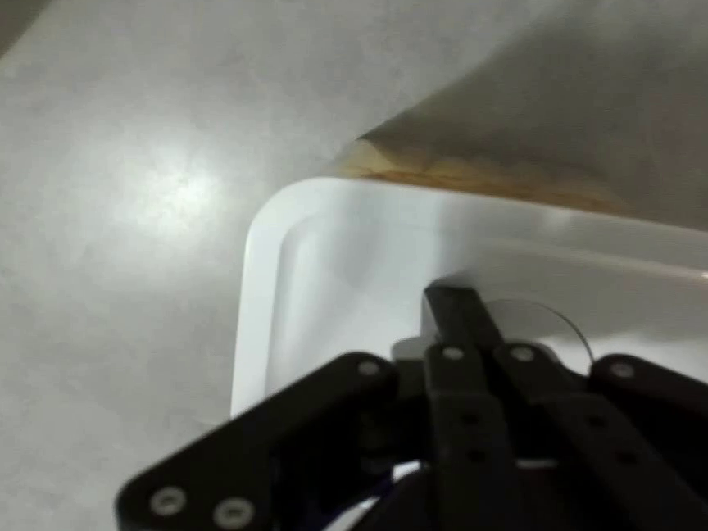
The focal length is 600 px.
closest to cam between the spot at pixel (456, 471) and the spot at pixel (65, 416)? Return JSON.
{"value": "spot at pixel (456, 471)"}
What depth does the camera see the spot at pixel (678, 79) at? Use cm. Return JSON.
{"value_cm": 29.0}
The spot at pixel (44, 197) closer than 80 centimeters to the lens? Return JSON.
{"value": true}
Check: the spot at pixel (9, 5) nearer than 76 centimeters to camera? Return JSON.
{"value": true}
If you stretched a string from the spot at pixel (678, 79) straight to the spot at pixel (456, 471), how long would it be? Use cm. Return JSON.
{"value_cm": 27.6}
